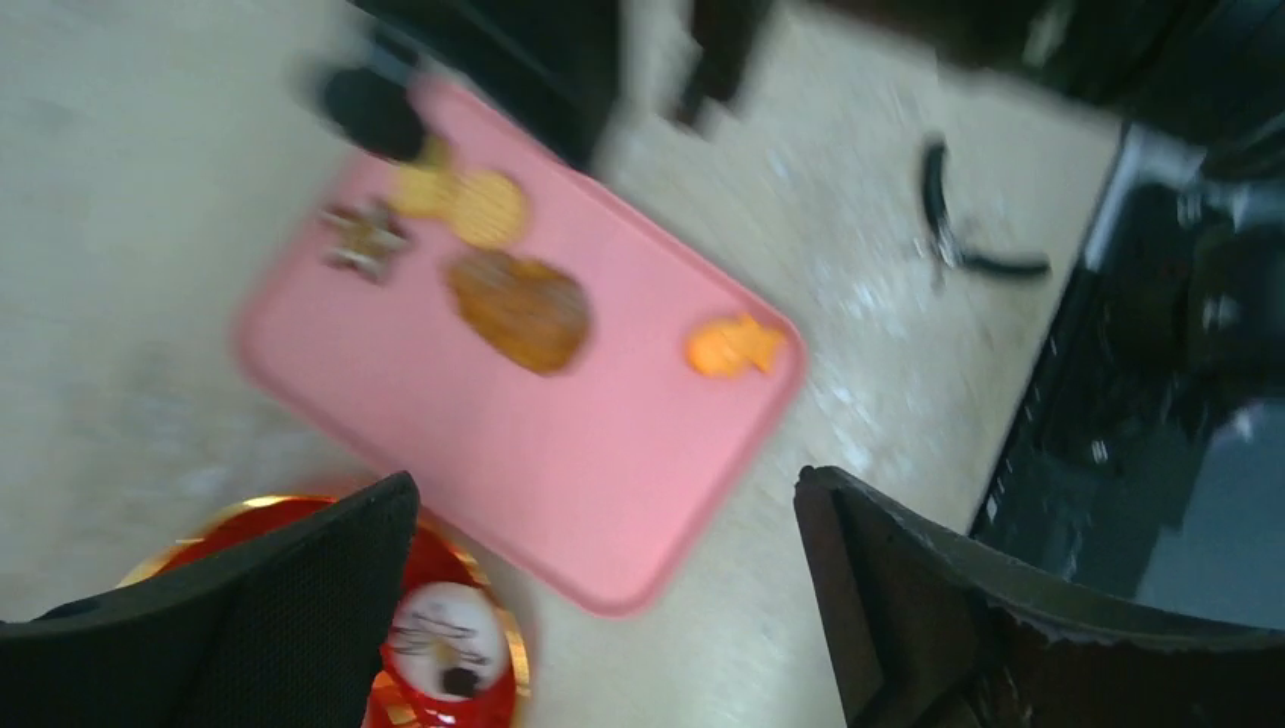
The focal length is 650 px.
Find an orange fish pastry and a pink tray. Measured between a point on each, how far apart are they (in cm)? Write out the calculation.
Orange fish pastry: pixel (734, 345), depth ≈ 40.9 cm
Pink tray: pixel (582, 463), depth ≈ 40.9 cm
Difference across the image ≈ 12.0 cm
Depth difference = 40.9 - 40.9 = 0.0 cm
Total distance = √(difference across the image² + depth difference²) = √(12.0² + 0.0²) = 12.0 cm
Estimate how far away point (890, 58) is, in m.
0.426
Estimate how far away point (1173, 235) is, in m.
0.423
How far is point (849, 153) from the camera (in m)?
0.424
